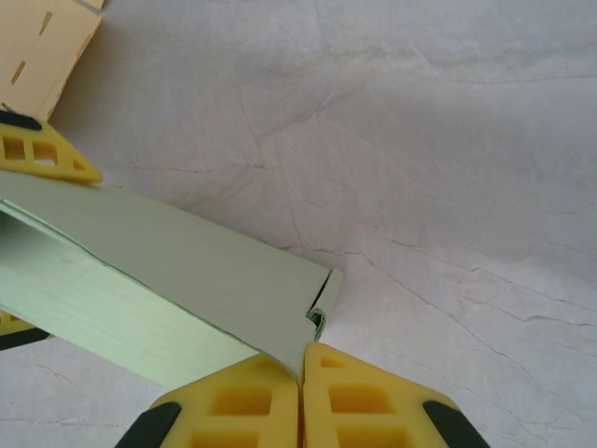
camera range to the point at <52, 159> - 17.6 centimeters
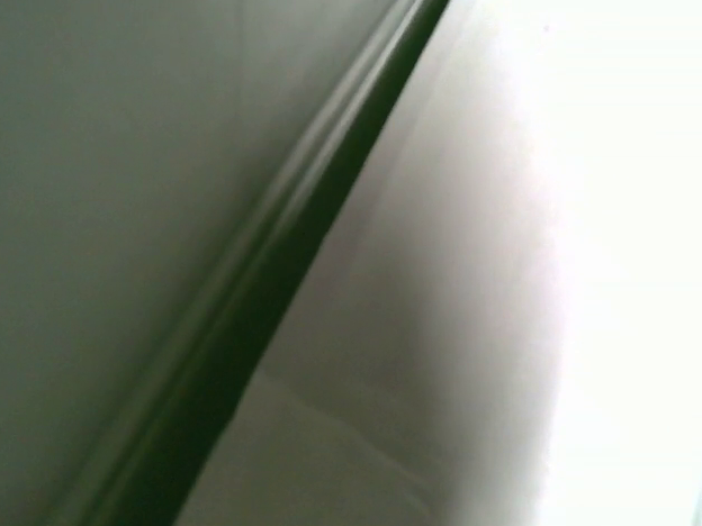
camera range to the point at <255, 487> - 14.4 centimeters
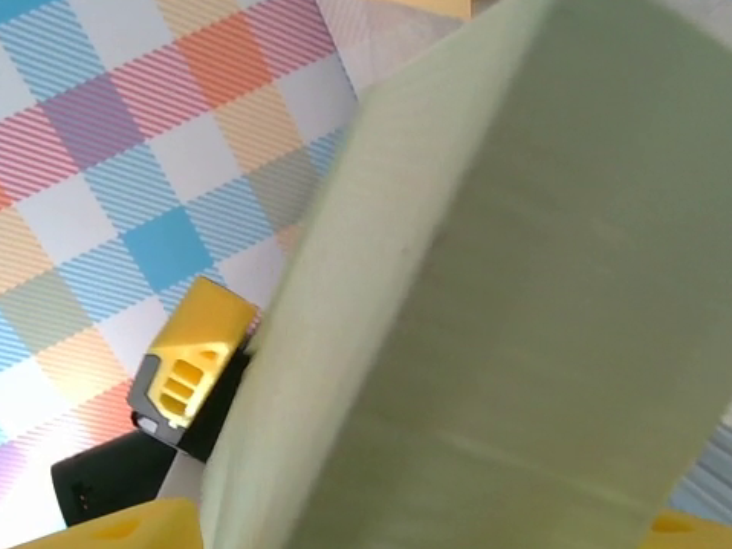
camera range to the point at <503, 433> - 6.2 centimeters
